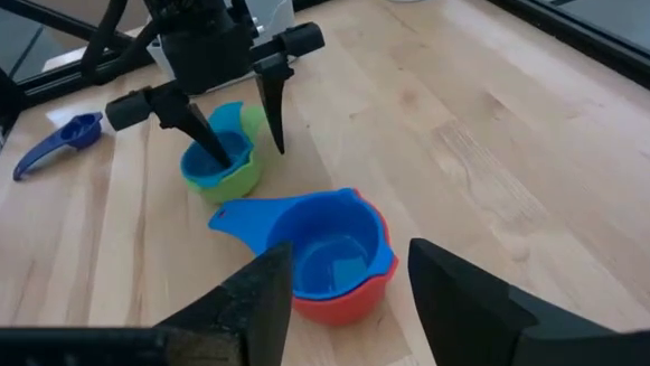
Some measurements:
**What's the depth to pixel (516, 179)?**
~300 mm

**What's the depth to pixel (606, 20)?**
~1880 mm

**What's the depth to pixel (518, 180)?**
~299 mm

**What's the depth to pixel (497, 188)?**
~298 mm

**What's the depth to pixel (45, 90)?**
~572 mm

